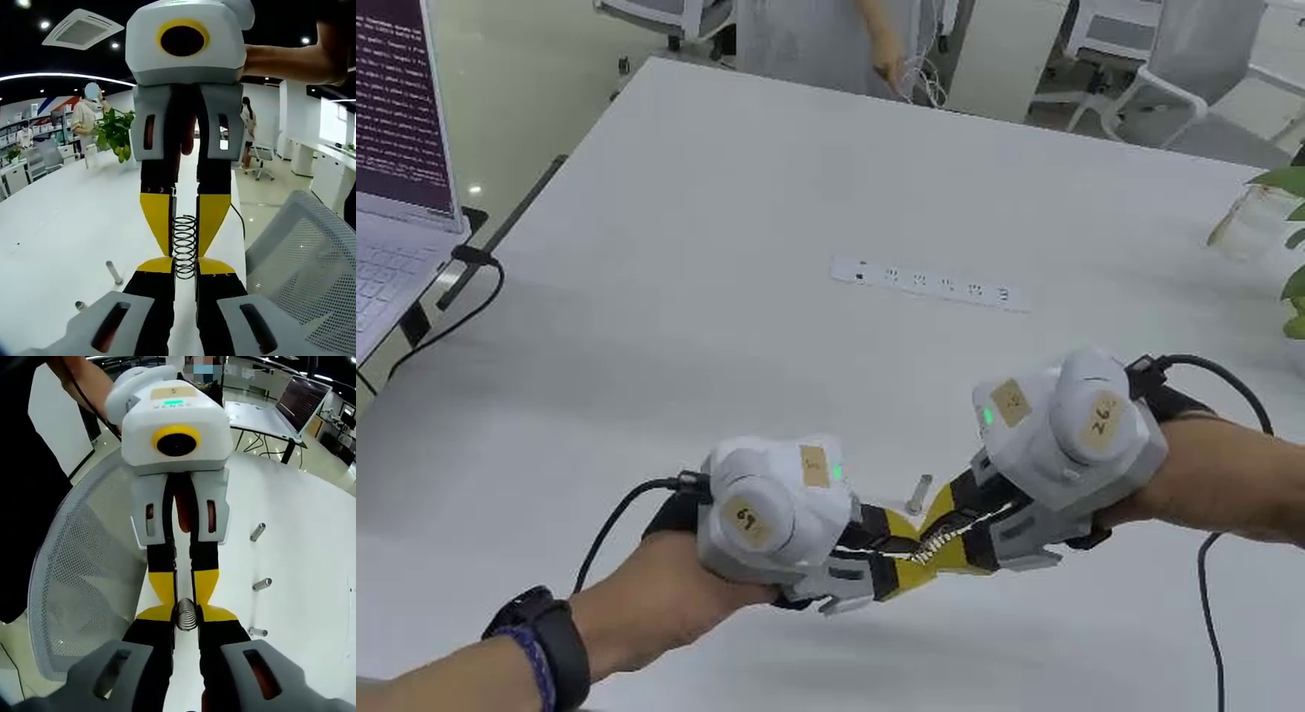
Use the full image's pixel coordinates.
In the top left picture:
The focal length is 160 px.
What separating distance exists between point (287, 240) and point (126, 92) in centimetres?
686.7

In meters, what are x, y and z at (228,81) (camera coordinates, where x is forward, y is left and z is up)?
(0.093, -0.034, 0.070)

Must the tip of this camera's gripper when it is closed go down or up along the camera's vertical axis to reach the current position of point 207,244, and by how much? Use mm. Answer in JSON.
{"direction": "up", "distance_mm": 20}

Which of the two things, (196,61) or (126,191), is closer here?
(196,61)

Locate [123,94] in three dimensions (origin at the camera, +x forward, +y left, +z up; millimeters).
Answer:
(5576, 2306, 3503)

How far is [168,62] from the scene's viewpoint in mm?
76

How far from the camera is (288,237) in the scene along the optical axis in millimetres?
203

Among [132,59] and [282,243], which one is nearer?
[132,59]

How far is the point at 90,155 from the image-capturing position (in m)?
0.84

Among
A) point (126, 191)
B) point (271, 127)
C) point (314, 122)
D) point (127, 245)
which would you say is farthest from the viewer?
point (271, 127)

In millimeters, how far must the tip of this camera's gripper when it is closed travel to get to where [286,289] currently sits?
191

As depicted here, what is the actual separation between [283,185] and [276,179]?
0.24 meters

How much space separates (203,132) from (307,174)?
3.80 m

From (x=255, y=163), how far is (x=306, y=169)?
124.9 centimetres

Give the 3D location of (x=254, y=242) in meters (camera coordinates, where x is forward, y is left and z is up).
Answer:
(0.272, -0.155, -0.130)

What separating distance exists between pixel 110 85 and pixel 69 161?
15.022ft

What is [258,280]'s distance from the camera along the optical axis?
21.8cm

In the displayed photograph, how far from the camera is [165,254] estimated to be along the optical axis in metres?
0.10

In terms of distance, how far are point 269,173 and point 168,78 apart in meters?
3.06

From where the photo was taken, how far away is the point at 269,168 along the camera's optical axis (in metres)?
3.11

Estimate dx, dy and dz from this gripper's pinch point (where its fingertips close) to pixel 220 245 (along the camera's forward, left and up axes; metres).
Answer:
(0.191, -0.079, -0.081)

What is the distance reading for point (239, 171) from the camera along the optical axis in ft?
9.87

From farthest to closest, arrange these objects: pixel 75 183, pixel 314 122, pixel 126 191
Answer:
pixel 314 122
pixel 75 183
pixel 126 191

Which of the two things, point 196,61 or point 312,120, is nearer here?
point 196,61

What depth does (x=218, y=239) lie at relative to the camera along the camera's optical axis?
0.32 metres

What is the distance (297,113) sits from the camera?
3240 millimetres

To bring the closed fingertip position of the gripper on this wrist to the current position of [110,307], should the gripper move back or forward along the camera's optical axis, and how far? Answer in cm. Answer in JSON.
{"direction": "back", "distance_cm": 6.9}
